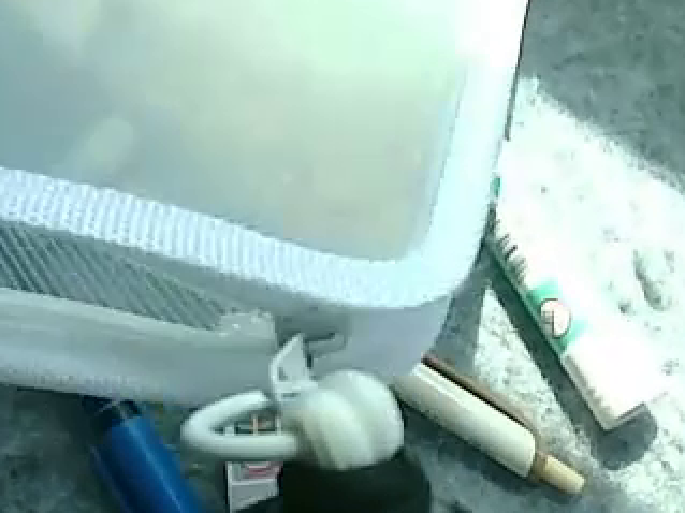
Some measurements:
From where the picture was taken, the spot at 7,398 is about 0.24 meters away.
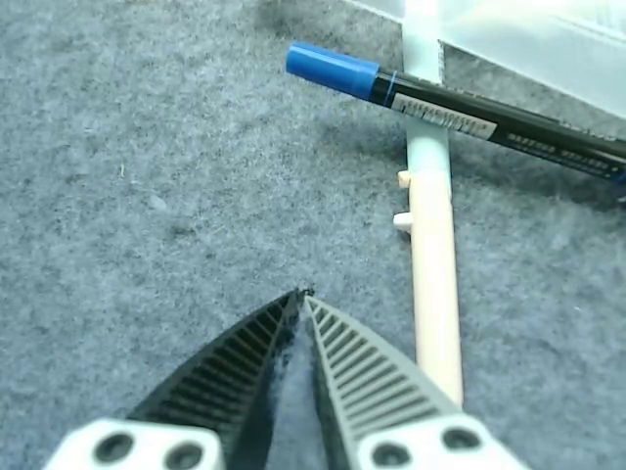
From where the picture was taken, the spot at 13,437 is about 0.15 meters away.
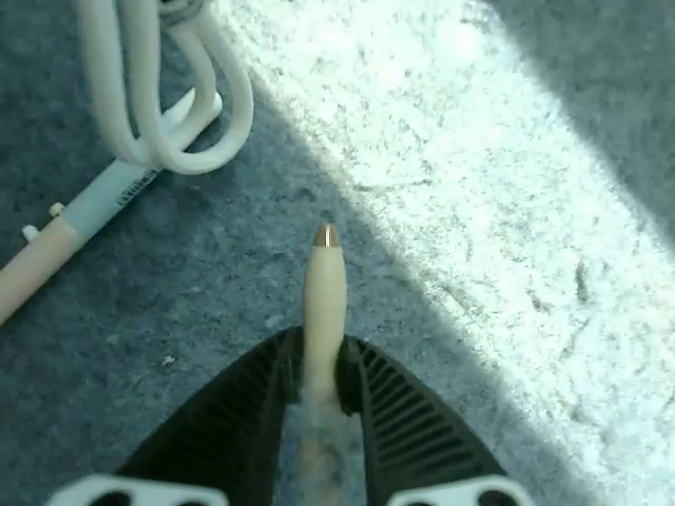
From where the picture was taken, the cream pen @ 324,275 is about 0.13 meters away.
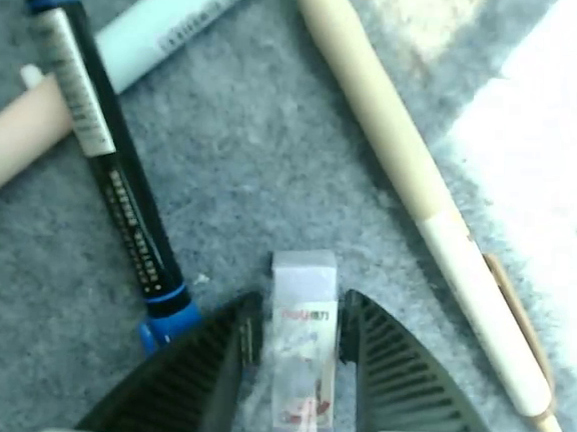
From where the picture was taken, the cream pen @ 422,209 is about 0.11 meters away.
